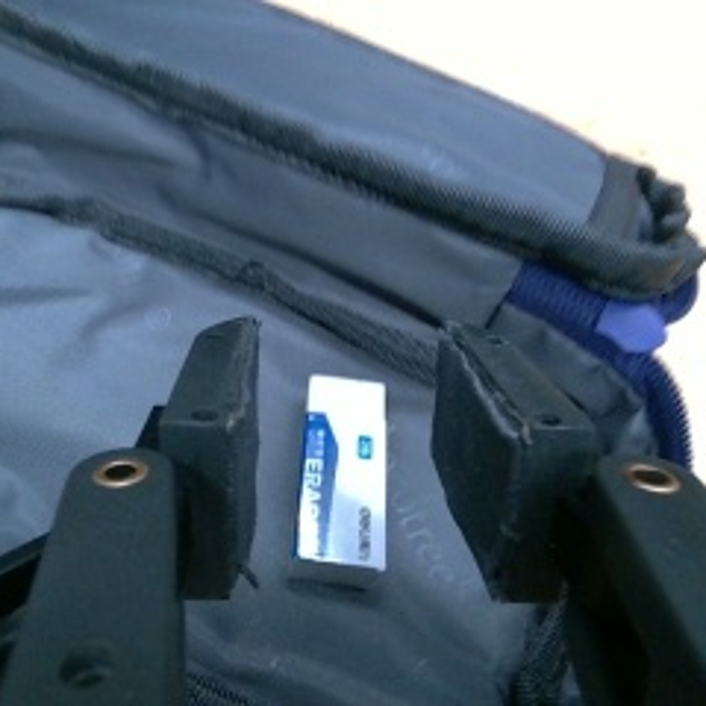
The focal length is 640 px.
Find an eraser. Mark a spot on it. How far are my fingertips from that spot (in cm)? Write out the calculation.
Where the fingertips would meet: at (346, 390), depth ≈ 11.2 cm
Eraser: at (342, 528), depth ≈ 12.7 cm
Ahead = object depth − fingertip depth = 12.7 − 11.2 = 1.5 cm
Right of the fingertips ≈ 0.0 cm
Down from the fingertips ≈ 2.8 cm
Straight-line distance = √(ahead² + right² + down²) = √(1.5² + 0.0² + 2.8²) = 3.2 cm
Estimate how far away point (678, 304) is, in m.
0.14
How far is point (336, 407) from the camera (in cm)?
14.4
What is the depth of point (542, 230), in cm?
12.6
